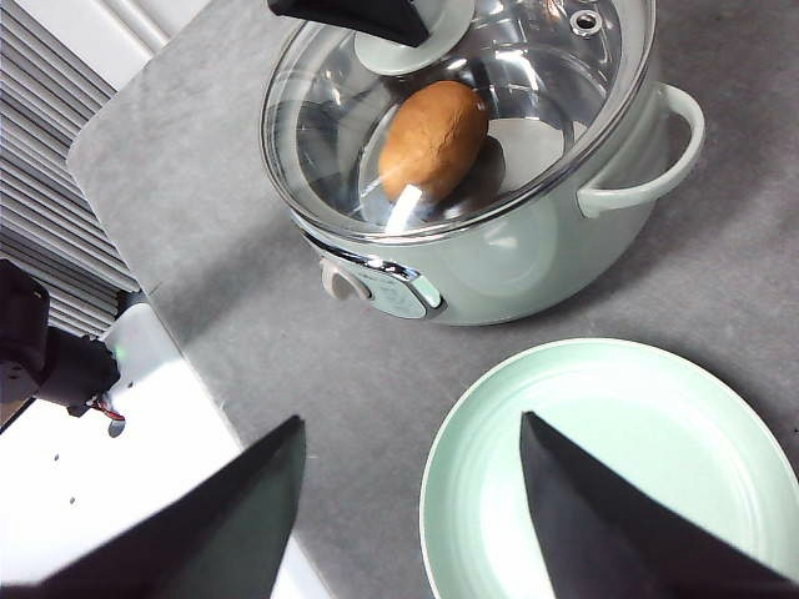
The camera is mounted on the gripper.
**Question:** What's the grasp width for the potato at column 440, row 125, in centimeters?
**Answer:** Roughly 6.0cm.

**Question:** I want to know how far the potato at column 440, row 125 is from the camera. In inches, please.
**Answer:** Estimated at 14.2in.

